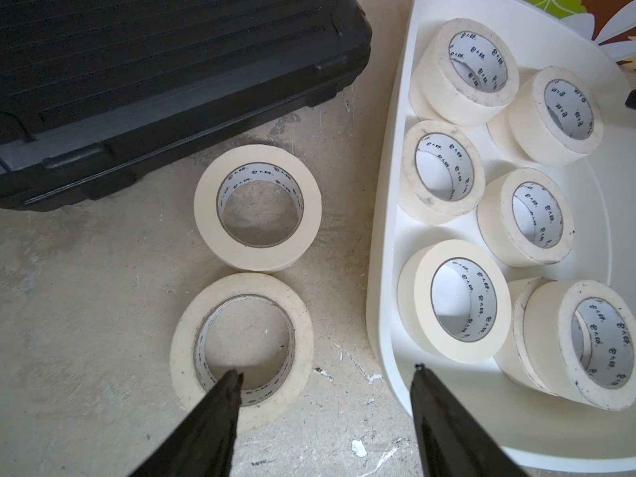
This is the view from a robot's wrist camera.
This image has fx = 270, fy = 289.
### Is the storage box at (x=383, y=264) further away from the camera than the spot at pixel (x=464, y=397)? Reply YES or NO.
NO.

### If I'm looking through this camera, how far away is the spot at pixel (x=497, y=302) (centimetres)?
Approximately 27.5cm.

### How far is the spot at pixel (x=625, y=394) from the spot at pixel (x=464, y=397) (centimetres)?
Approximately 14.4cm.

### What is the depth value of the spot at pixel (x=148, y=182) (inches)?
Approximately 10.8in.

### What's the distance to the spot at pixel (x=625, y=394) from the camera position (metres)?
Approximately 0.240m.

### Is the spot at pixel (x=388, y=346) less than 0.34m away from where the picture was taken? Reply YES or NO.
YES.

